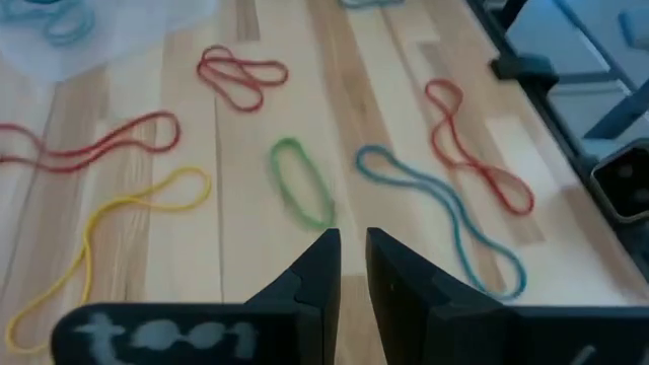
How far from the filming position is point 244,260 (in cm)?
20.5

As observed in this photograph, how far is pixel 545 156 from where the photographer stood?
26.5 cm

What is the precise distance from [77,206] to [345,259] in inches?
7.04

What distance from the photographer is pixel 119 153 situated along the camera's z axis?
23.6 centimetres

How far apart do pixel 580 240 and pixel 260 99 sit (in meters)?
0.262

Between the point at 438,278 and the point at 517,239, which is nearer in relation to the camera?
the point at 438,278

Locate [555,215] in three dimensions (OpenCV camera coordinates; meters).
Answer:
(0.167, 0.021, 0.238)

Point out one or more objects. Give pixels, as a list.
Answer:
- teal band [453,204]
- green band [299,180]

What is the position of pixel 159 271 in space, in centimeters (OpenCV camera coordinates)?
(-10.1, 5.2, 19.8)

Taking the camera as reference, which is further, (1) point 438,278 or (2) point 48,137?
(2) point 48,137

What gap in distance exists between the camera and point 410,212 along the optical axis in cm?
23.1

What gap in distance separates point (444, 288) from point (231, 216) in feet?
0.579

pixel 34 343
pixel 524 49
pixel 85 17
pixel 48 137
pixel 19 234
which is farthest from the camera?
pixel 524 49

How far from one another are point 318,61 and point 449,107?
124mm

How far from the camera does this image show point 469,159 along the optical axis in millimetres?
257

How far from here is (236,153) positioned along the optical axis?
0.244m

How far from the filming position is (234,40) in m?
0.305

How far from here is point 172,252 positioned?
0.204 meters
